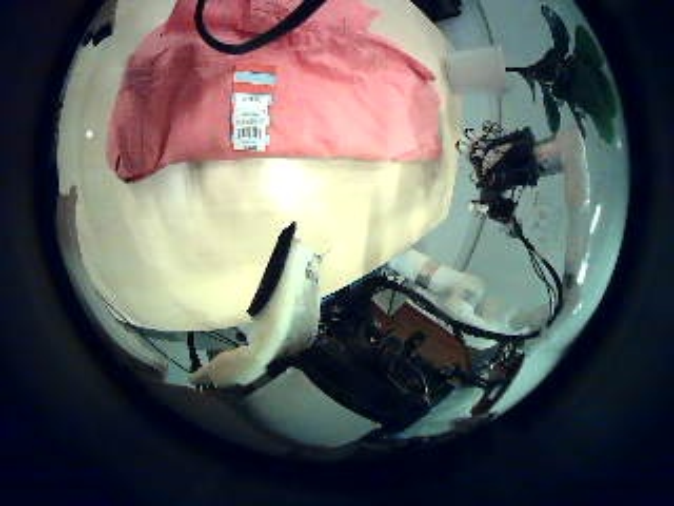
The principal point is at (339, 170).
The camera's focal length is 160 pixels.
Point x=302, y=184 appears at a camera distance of 22.4 cm.
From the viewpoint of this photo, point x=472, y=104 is 79.4 cm away.
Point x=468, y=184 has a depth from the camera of 90.6 cm.
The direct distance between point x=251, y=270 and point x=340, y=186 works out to 19.6 cm.
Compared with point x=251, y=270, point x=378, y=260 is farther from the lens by 18.0 cm.
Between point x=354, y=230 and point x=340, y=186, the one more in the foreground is point x=340, y=186.
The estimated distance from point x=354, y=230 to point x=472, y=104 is 112.1 cm.
